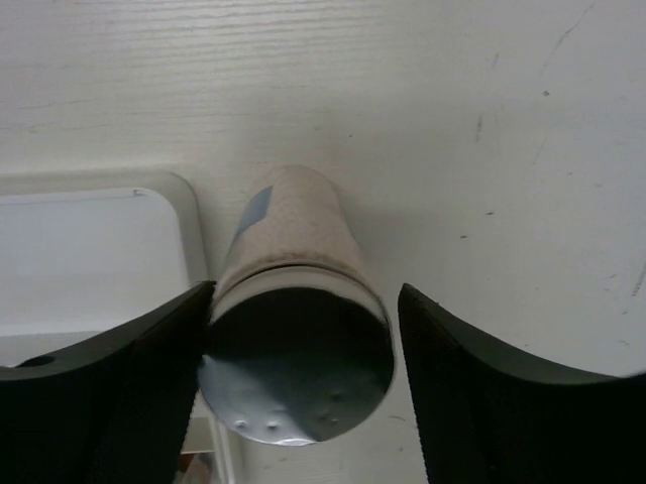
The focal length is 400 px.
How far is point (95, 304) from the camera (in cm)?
25.8
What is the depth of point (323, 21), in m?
0.21
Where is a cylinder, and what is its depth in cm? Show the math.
Location: (297, 368)
Edge pixels: (216, 291), (390, 327)
Span in pixels = √((390 − 216)² + (327 − 291)²) = 178 px
Actual span ≈ 5.1 cm
Distance from the camera = focal length × actual span ÷ span in pixels = 400 × 5.1 ÷ 178 = 11.5 cm
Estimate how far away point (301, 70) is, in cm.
21.7
